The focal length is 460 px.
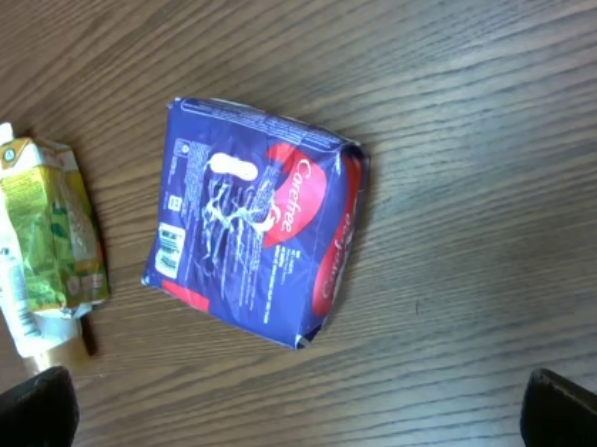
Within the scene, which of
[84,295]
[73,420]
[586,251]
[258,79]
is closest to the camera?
[73,420]

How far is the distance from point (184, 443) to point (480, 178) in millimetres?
314

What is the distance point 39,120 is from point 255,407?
11.85 inches

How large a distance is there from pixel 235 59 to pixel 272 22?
36 millimetres

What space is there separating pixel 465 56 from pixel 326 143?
100mm

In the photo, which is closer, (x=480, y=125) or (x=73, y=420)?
(x=73, y=420)

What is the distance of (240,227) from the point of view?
0.265 metres

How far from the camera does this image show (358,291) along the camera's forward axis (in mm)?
311

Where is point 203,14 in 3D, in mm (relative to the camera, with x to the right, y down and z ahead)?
(-67, -147, 324)

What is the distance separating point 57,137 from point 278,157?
0.776 ft

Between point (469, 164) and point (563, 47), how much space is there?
0.256ft

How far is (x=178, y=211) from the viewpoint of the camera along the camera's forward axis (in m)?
0.285

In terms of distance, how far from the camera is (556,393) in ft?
0.271

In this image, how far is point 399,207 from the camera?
29.4cm

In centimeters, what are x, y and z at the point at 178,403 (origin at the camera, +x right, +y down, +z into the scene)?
(-9.9, 14.9, 38.1)

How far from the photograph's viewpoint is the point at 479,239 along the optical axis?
0.279 m

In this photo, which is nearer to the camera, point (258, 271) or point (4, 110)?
point (258, 271)

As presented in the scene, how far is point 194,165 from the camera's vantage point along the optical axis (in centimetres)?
27.6

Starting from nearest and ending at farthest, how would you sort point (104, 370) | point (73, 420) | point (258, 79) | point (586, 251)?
point (73, 420)
point (586, 251)
point (258, 79)
point (104, 370)

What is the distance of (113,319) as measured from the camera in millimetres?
394

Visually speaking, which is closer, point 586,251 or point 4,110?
point 586,251

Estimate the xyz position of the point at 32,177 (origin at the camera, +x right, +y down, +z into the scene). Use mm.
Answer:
(-196, -34, 337)

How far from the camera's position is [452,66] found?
27.2 cm
